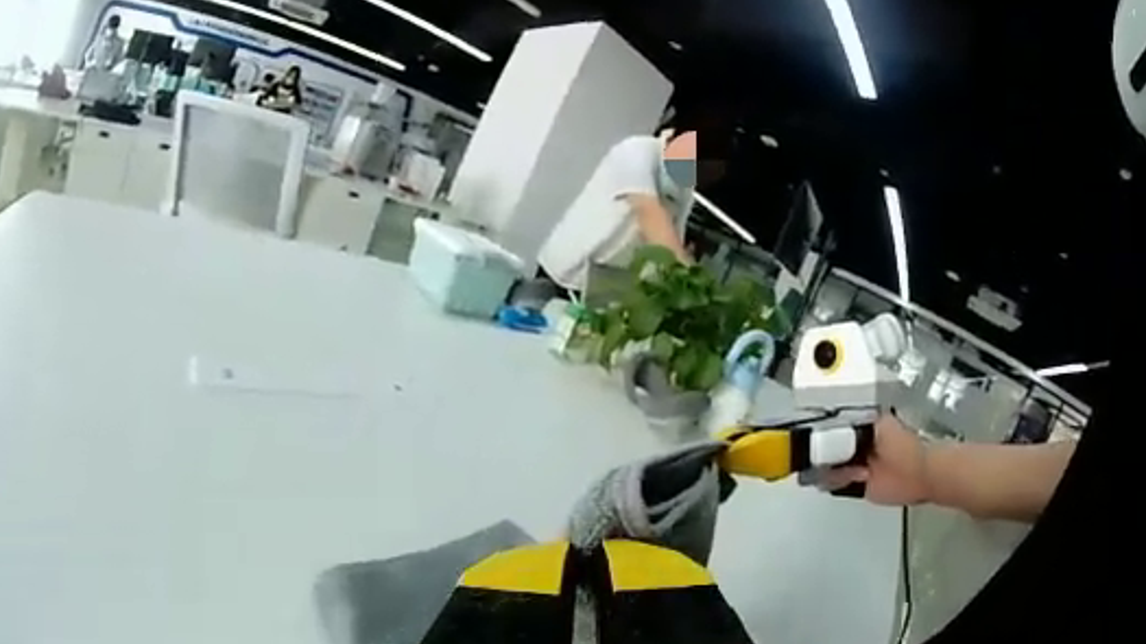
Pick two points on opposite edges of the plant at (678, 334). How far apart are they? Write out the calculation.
Real size: about 19.7 cm
Edge pixels: (666, 372), (702, 269)
Size in the image = sqrt((702 - 666)^2 + (372 - 269)^2) = 109 px
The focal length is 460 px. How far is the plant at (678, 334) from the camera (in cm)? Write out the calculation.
Depth = focal length * real size / size in the image = 460 * 19.7 / 109 = 83.1 cm
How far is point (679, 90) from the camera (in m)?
3.895
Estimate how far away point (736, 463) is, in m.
0.240
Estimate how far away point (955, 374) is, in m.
4.870
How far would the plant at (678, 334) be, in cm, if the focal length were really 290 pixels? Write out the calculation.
Depth = focal length * real size / size in the image = 290 * 19.7 / 109 = 52.4 cm
